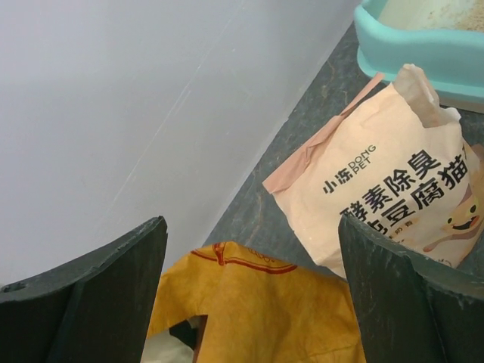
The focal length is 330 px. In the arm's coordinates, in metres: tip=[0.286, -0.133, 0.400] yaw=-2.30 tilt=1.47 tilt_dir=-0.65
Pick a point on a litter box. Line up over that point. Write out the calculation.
Litter box: pixel (457, 56)
Spot straight below the gripper: (463, 324)
Error right in the picture: about 0.112 m
Error up in the picture: about 0.271 m
Picture right, in the arm's axes = (cos(yaw), sin(yaw)) = (cos(-2.30), sin(-2.30)) = (-0.666, -0.746)
Picture up, in the arm's axes = (-sin(yaw), cos(yaw)) = (0.746, -0.666)
Move = error right * picture right + error up * picture up = 0.112 * (-0.666, -0.746) + 0.271 * (0.746, -0.666) = (0.128, -0.264) m
Goal = tip + move = (0.286, -0.133) + (0.128, -0.264) = (0.414, -0.397) m
Distance to move = sqrt(0.128^2 + (-0.264)^2) = 0.293 m
Lined up already (within 0.02 m)? 0.293 >= 0.02, so no
